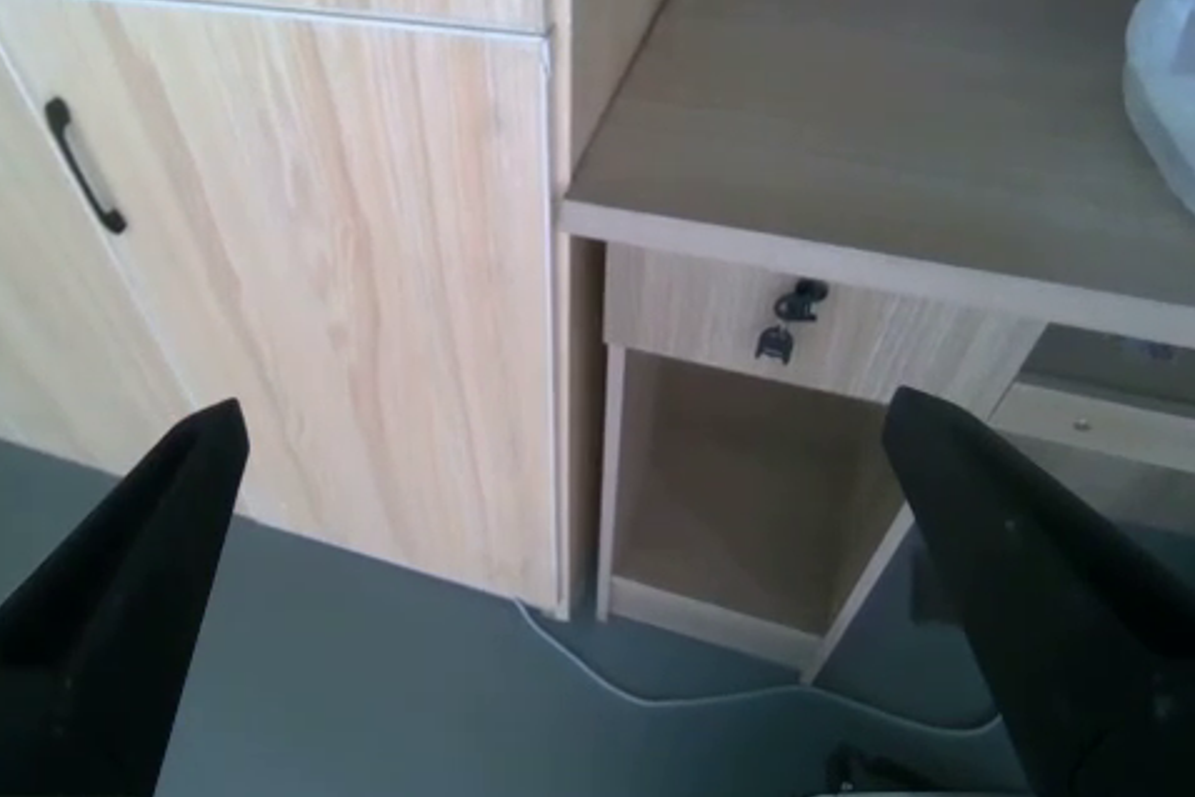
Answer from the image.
1. wondering how long the locked drawer at column 853, row 341 is
11.1 inches.
